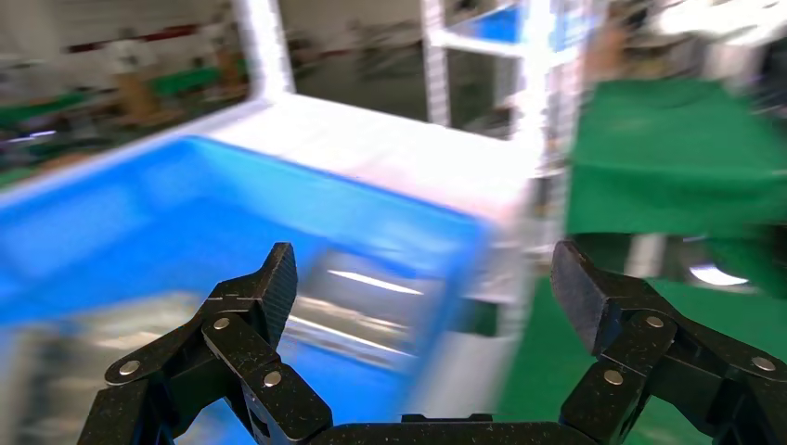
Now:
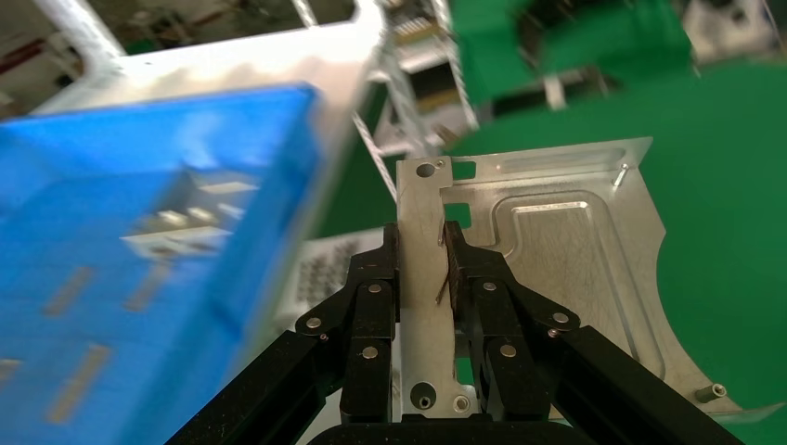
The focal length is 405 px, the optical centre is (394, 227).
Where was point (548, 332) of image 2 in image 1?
on the gripper
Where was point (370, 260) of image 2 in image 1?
on the gripper
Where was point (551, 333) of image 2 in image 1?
on the gripper
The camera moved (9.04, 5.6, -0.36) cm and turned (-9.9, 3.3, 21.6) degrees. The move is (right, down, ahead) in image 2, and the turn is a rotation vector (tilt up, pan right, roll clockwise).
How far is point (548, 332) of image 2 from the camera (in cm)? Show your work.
Match in image 1: it moves with the camera, so can't triangulate
Depth by eye ≈ 10.3 cm
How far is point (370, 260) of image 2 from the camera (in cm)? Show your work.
Match in image 1: it moves with the camera, so can't triangulate
Depth by eye ≈ 13.7 cm
